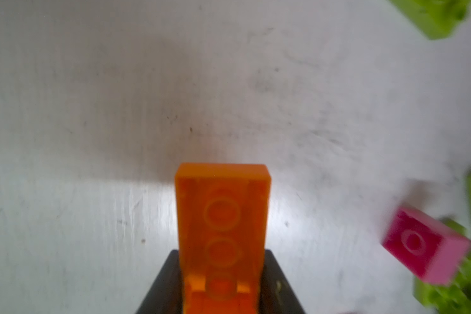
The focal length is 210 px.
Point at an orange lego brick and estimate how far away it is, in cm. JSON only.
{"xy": [220, 192], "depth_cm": 7.3}
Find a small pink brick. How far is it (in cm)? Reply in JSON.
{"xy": [423, 243], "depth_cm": 13.3}
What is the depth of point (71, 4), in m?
0.096
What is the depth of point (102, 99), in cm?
10.8
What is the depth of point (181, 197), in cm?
7.3
